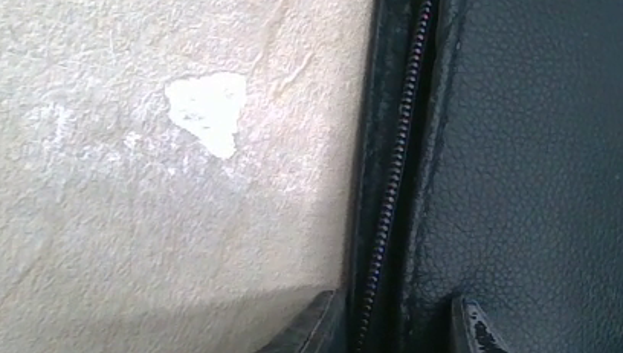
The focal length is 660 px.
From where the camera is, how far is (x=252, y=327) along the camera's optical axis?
14.5 centimetres

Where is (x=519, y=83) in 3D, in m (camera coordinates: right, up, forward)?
(0.051, 0.023, 0.155)

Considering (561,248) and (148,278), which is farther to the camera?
(561,248)

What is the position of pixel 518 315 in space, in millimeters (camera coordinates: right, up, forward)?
(51, -34, 154)

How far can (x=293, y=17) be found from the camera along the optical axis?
0.486 feet

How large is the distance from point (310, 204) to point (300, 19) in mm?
41

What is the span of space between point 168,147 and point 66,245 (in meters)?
0.026

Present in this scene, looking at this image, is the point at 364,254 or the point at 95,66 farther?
the point at 364,254

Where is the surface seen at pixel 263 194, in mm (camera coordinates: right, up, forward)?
(-10, -4, 146)

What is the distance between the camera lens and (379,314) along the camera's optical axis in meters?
0.147

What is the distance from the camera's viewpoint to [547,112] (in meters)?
0.157

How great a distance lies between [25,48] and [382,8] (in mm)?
74

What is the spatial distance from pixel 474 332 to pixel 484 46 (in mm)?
68

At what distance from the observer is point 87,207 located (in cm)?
13.0

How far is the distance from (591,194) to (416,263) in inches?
2.12

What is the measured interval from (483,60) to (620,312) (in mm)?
78

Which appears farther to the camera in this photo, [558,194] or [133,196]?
[558,194]

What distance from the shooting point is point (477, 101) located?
15.1 centimetres

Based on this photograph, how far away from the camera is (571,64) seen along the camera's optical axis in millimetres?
160

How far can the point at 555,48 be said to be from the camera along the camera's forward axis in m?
0.158

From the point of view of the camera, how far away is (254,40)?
144 mm
